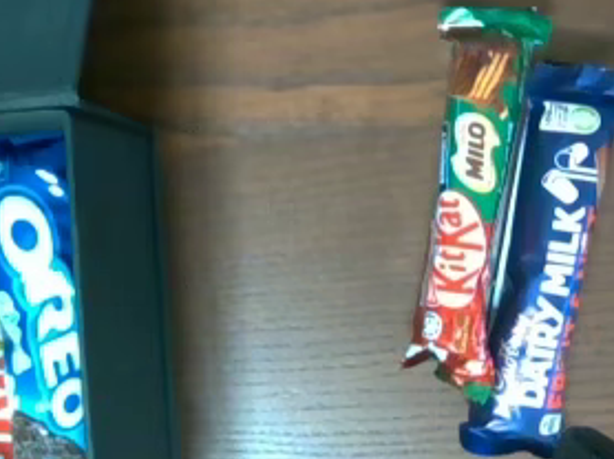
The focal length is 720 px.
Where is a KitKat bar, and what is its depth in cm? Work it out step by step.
Pixel: (495, 36)
Endpoints: (456, 384), (496, 9)
Size in the image = √((496 - 456)² + (384 - 9)²) = 377 px
Actual size ≈ 13.6 cm
Depth = focal length · actual size / size in the image = 720 · 13.6 / 377 = 26.0 cm
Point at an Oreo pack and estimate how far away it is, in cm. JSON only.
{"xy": [18, 159], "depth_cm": 26.7}
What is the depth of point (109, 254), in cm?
24.4
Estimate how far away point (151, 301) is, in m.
0.28
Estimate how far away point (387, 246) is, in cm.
28.3
